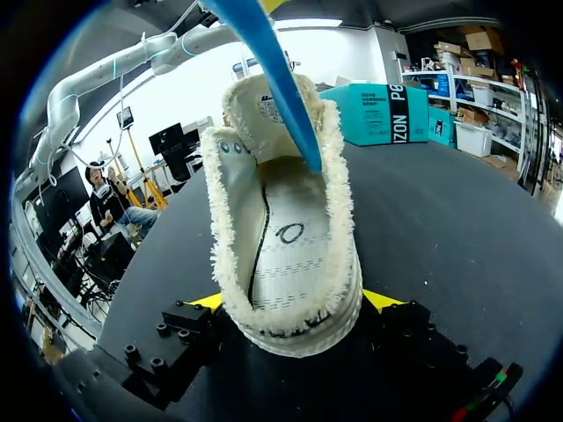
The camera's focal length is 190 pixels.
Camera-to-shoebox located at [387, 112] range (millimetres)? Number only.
322
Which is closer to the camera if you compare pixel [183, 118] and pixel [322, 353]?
pixel [322, 353]
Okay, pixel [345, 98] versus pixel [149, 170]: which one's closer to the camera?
pixel [345, 98]
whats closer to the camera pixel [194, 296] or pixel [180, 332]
pixel [180, 332]
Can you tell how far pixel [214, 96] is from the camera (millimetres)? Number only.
2456
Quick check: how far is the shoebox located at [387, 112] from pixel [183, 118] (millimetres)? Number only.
3538
